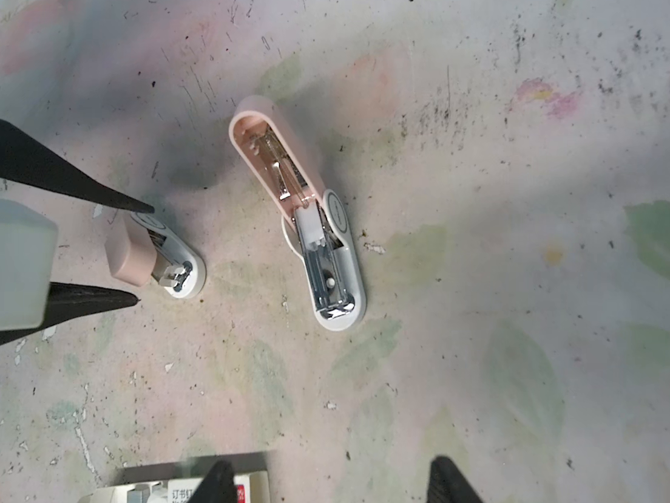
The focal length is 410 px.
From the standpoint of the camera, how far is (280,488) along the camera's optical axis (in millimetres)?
214

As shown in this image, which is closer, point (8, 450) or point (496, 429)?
point (496, 429)

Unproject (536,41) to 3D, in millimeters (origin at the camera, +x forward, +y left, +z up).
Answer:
(199, -97, 95)

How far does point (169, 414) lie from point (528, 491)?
7.82 inches

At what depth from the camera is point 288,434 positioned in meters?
0.217

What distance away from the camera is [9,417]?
0.316 meters

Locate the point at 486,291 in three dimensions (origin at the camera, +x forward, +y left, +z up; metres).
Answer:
(0.189, -0.069, -0.017)

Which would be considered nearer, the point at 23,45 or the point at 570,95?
the point at 570,95

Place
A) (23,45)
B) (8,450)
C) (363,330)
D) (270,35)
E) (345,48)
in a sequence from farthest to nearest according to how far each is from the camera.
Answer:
1. (23,45)
2. (8,450)
3. (270,35)
4. (345,48)
5. (363,330)

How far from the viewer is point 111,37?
34.8 cm

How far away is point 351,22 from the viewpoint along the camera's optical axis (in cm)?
24.6

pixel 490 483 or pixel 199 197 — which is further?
pixel 199 197

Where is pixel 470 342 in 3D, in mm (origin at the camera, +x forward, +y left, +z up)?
(189, -61, -39)

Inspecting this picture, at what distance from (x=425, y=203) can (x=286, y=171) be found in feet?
0.233

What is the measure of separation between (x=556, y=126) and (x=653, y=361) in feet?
0.325

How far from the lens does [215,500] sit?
0.244 ft

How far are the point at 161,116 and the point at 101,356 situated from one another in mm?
168

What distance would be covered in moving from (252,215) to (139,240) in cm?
6.5

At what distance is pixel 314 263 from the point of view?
20.8 centimetres

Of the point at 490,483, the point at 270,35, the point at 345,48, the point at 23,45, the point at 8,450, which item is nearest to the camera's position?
the point at 490,483

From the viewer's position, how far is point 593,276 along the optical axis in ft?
0.569

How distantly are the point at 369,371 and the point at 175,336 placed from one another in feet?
0.430

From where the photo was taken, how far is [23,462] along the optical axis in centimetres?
30.1
